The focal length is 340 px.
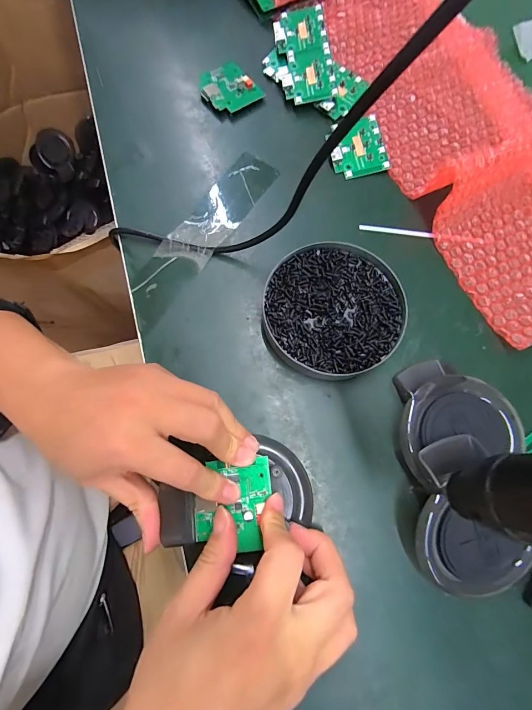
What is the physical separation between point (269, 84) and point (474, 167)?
0.232 m

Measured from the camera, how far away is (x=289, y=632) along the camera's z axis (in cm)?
18.0

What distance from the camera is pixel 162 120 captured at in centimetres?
33.6

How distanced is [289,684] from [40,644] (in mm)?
223

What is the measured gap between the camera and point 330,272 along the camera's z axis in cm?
28.2

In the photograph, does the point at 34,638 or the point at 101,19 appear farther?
the point at 101,19

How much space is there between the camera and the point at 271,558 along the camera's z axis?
19.1 cm

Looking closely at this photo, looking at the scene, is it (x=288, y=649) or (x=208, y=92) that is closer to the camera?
(x=288, y=649)

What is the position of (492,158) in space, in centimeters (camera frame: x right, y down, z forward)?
(17.9, -15.6, 27.4)

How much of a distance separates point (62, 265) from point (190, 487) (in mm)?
362

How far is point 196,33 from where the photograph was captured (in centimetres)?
38.3

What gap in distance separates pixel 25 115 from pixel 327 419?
3.212 ft

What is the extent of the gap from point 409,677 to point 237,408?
0.205 m

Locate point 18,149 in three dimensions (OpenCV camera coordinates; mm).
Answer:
(-609, -504, 794)

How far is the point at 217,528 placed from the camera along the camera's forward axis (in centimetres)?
21.7

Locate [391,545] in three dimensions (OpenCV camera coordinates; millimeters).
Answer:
(88, 135, 245)

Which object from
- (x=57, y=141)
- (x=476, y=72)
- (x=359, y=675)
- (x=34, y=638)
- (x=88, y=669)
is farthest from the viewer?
(x=57, y=141)

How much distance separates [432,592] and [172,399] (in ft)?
0.727

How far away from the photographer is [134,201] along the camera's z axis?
1.024ft

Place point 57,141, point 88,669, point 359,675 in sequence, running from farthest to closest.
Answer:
point 57,141 > point 88,669 > point 359,675

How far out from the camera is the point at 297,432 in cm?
26.3

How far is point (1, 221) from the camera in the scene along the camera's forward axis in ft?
2.620

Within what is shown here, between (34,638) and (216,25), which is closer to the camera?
(34,638)
